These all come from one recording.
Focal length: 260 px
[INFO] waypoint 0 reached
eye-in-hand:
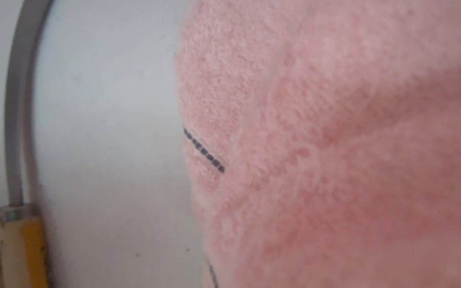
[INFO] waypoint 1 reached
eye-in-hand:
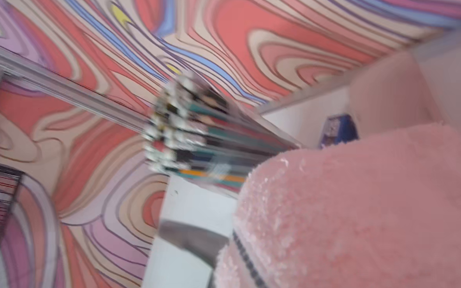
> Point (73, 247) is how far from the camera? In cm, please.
Approx. 62.5 centimeters
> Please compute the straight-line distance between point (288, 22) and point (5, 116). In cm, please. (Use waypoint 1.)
Approx. 59.1 centimeters
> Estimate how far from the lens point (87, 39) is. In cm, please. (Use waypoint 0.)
Approx. 16.9 centimeters
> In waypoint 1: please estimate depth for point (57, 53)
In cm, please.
Approx. 57.0 centimeters
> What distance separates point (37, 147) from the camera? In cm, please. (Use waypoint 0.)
Approx. 19.4 centimeters
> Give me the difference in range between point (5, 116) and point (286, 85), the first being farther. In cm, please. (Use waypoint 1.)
Approx. 17.1 centimeters
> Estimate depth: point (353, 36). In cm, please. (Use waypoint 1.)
Approx. 31.5 centimeters
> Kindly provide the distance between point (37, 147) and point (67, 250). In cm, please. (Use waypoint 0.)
Approx. 6.7 centimeters
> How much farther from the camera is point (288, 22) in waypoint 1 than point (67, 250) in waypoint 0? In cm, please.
14.6 centimeters
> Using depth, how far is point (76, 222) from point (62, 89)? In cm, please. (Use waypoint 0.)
Approx. 7.8 centimeters
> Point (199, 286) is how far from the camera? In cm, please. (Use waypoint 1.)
Approx. 42.1 centimeters
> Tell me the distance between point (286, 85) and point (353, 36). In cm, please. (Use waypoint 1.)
Approx. 13.7 centimeters
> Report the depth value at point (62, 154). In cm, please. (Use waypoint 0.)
Approx. 18.4 centimeters
